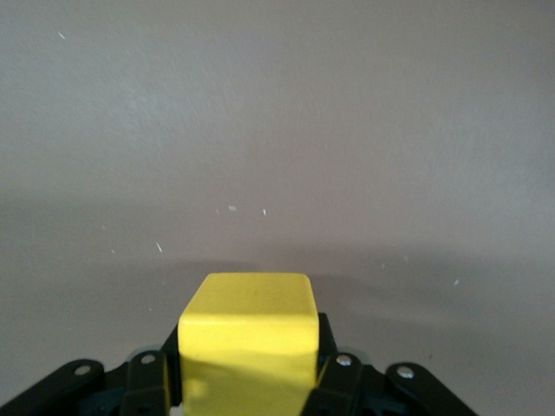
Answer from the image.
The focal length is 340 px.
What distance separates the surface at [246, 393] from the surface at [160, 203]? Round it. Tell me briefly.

About 0.13 m, straight-line.

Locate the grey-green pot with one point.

The camera can't see the grey-green pot from here.

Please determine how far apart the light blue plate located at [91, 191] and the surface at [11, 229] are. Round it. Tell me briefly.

This image doesn't seem to have a light blue plate in it.

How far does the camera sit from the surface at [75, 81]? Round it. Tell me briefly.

Approximately 0.21 m.

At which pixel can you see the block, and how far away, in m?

[247, 333], 0.12 m

